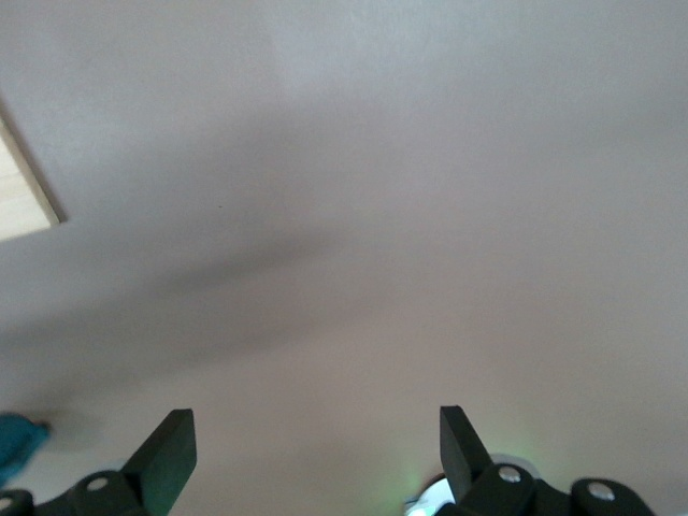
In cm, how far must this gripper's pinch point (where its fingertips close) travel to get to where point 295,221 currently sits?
34.4

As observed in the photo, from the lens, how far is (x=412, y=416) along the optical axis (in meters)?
0.610

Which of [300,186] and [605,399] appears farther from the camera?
[605,399]

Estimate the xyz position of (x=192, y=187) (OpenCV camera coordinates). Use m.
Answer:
(-0.174, -0.082, 0.469)

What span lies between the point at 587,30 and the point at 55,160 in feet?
1.896

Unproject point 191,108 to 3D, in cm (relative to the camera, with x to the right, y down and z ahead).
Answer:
(-16.3, -16.0, 43.6)

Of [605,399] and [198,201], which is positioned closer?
[198,201]

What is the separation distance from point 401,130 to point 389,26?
4.01 inches

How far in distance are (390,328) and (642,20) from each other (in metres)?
0.429

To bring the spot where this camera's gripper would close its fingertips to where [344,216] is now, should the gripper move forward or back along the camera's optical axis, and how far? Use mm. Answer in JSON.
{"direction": "forward", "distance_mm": 323}

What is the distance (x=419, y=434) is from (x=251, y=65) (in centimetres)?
54.6

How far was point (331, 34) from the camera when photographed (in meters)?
0.413

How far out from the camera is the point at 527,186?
1.572 feet

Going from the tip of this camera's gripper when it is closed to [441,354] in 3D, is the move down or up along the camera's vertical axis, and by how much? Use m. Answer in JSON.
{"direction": "down", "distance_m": 0.069}

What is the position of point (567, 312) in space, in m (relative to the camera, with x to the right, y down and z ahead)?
(0.292, 0.070, 0.547)

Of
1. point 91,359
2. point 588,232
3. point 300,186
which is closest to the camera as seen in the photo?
point 300,186

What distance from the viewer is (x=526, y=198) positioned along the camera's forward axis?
1.590 feet

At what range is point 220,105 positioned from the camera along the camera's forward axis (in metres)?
0.436

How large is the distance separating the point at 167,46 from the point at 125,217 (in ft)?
0.636

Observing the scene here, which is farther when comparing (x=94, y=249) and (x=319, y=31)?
(x=94, y=249)

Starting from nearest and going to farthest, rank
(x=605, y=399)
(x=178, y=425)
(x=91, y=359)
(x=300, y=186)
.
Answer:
(x=178, y=425), (x=300, y=186), (x=91, y=359), (x=605, y=399)

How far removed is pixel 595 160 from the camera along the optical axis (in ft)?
1.539

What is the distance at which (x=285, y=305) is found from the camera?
531 millimetres

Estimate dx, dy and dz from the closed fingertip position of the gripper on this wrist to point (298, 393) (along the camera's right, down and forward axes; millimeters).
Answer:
(-57, 130, 422)

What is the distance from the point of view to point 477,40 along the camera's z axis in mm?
418

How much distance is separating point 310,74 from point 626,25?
323mm

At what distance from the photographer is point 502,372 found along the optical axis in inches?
22.95
